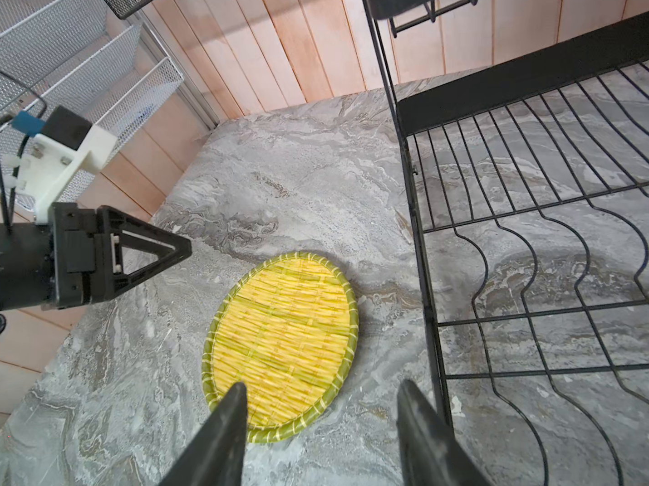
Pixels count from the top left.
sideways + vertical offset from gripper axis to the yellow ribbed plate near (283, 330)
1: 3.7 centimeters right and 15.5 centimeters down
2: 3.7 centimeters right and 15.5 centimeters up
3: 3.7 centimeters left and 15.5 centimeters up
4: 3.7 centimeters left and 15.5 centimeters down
4: 3.7 centimeters left and 15.5 centimeters down
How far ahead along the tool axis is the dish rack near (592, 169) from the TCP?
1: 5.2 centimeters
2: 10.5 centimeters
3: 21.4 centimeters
3: 21.4 centimeters
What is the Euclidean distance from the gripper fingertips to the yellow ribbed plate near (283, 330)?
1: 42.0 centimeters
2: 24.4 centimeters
2: 24.4 centimeters
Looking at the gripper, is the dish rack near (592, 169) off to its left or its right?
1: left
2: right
2: right
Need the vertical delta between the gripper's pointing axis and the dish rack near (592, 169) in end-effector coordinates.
0.2 centimeters up.
